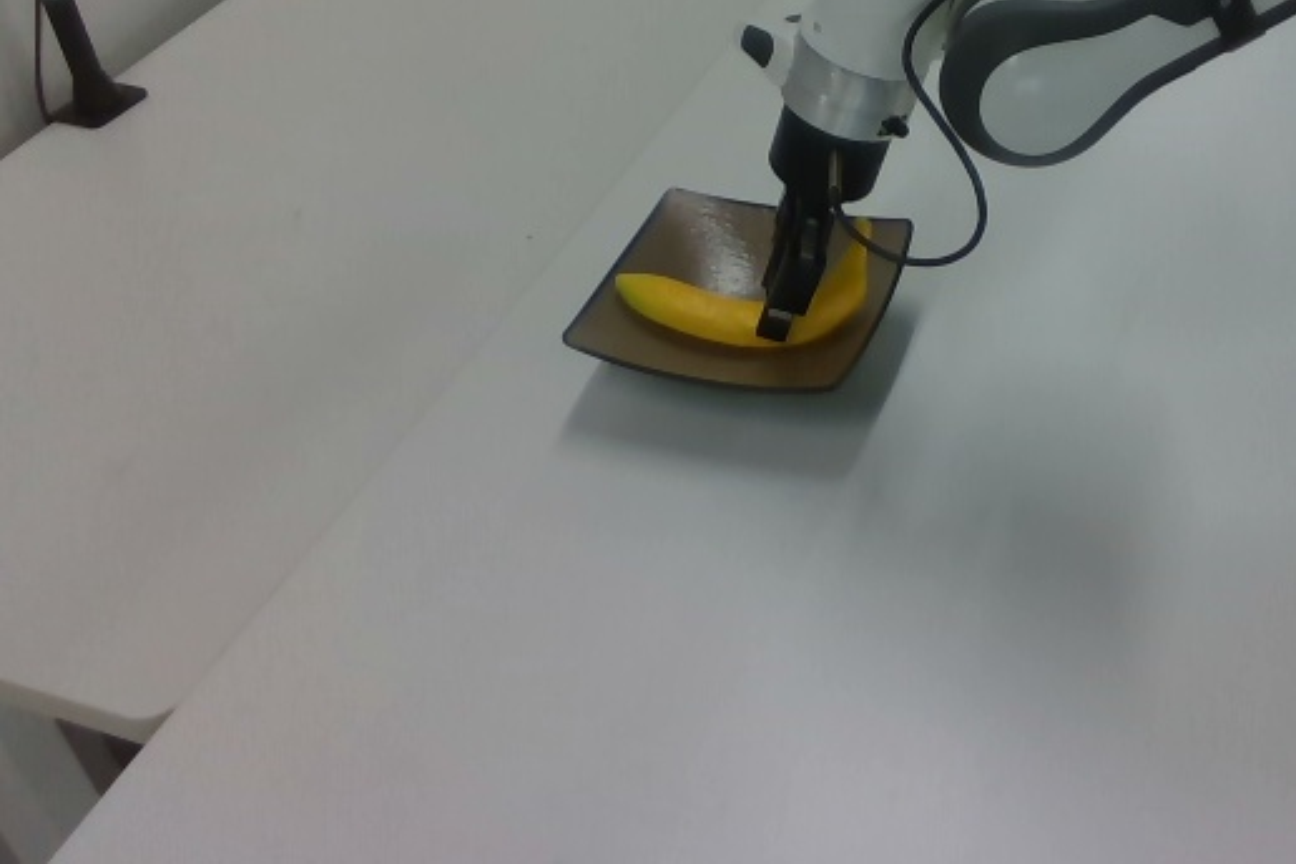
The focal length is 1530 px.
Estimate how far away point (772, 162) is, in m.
1.009
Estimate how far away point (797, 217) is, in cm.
100.7
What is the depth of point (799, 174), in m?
0.991
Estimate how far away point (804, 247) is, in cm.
99.7
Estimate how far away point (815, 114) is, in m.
0.957
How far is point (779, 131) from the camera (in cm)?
99.8
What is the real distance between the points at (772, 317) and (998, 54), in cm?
29.7
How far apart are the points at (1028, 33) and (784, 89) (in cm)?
19.7
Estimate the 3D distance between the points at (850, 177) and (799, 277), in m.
0.074
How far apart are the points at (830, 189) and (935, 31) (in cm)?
12.6
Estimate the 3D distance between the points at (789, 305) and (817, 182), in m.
0.091
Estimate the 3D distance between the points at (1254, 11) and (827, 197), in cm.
29.9
